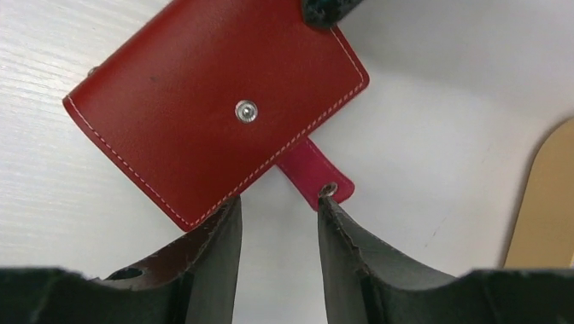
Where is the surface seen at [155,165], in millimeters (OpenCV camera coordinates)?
(-52, 2, 145)

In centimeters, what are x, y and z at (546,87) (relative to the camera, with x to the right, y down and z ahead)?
(15.0, -4.3, 21.4)

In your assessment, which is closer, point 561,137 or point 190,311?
point 190,311

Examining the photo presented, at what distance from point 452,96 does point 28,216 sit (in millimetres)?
217

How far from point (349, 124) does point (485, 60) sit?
3.28 inches

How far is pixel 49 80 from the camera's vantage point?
0.15m

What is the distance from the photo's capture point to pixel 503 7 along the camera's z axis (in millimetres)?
192

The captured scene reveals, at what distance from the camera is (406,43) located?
0.18 metres

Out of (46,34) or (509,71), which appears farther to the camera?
(509,71)

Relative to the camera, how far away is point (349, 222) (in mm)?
112

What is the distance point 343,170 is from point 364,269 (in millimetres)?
123

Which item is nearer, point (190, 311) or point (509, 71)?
point (190, 311)

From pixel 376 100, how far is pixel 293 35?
0.06 m

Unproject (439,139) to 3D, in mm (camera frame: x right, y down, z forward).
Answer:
(85, -13, 206)

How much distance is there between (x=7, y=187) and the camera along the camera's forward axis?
0.16 meters

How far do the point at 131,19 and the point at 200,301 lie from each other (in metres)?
0.13

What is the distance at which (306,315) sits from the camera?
0.713ft

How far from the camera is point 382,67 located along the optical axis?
0.607 feet

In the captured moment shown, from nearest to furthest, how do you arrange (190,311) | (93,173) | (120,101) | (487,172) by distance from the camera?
(190,311)
(120,101)
(93,173)
(487,172)

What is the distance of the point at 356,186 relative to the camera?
201 mm

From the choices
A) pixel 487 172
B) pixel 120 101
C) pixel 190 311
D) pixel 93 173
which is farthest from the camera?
pixel 487 172

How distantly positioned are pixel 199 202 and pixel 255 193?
0.131 feet

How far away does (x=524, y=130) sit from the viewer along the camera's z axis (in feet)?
0.72
